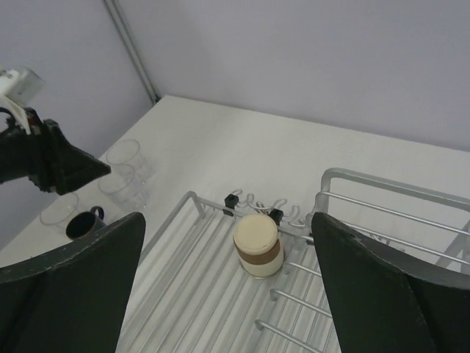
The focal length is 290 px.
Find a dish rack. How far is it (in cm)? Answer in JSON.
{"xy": [194, 303], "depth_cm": 49.4}
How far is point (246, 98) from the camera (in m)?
0.807
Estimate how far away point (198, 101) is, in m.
0.908
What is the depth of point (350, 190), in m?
0.581
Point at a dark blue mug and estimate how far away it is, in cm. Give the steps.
Position in the image: (87, 222)
Endpoints: (66, 233), (103, 214)
Apparent span = sqrt((103 - 66)^2 + (233 - 214)^2) = 42 px
Actual span: about 7.9 cm
Depth = focal length * actual span / apparent span = 290 * 7.9 / 42 = 54.5 cm
